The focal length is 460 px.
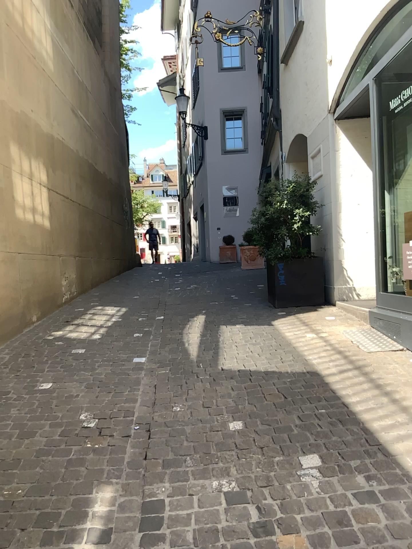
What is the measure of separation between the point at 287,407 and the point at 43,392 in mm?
1680

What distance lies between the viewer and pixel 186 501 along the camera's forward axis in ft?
6.52

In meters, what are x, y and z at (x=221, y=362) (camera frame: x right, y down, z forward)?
(0.12, 0.73, 3.73)

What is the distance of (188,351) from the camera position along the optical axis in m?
4.10

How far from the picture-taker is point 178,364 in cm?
377

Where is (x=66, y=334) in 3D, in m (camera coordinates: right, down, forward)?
(-1.46, 0.64, 4.78)

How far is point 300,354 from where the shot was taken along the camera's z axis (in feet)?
12.5

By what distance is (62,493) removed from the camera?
6.83 feet

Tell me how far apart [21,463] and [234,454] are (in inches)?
42.3

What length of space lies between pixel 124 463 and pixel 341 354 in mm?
2087

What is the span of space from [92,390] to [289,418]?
4.63ft

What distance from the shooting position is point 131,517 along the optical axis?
1910 millimetres

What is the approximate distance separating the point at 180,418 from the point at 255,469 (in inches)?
28.3

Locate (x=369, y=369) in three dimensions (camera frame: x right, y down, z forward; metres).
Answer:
(1.19, 0.70, 3.37)

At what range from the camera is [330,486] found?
6.63 feet

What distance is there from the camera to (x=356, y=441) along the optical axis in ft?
7.74

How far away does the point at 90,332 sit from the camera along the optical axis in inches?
192
